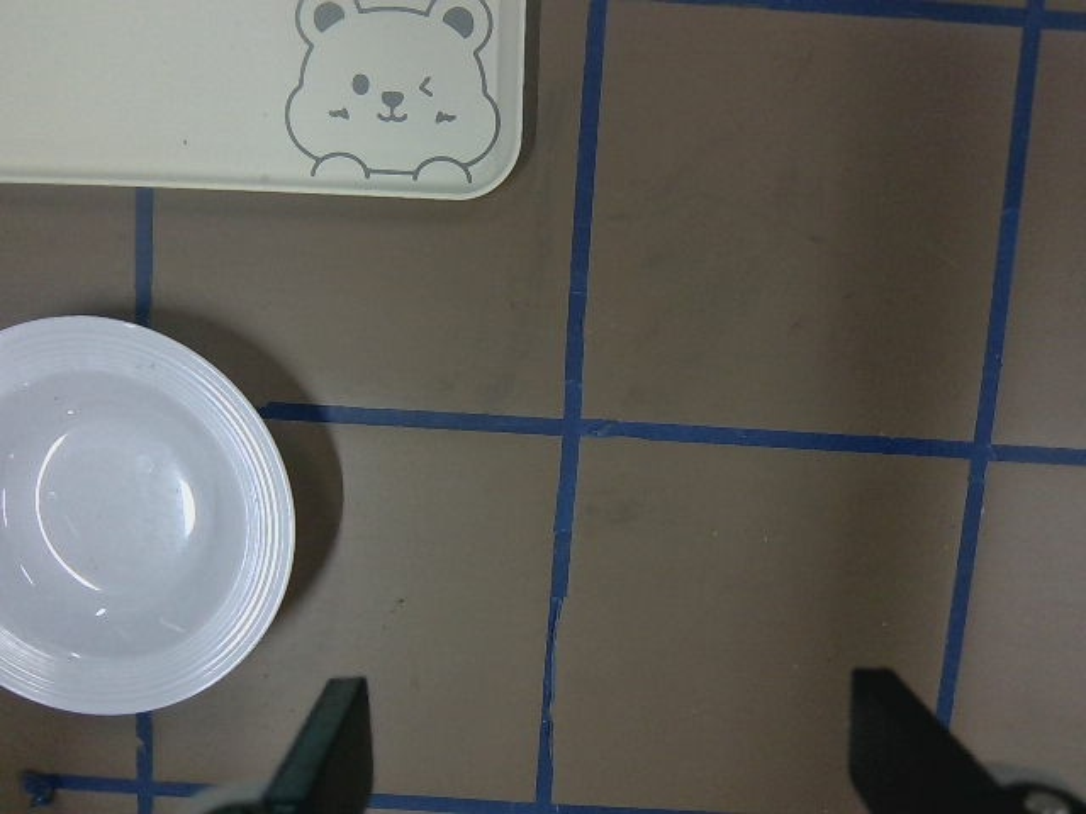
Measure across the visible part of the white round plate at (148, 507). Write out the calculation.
Physical size: about 21.5 cm
Opposite edges: (146, 329), (146, 709)
Size in the image = 709 - 329 = 380 px
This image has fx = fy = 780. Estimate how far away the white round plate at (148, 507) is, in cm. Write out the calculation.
Distance from the camera = focal length * physical size / size in the image = 780 * 21.5 / 380 = 44.1 cm
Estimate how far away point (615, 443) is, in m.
0.452
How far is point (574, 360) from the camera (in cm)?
44.6
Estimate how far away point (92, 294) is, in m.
0.439
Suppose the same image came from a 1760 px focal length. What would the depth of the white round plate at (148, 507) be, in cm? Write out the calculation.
Distance from the camera = focal length * physical size / size in the image = 1760 * 21.5 / 380 = 99.6 cm
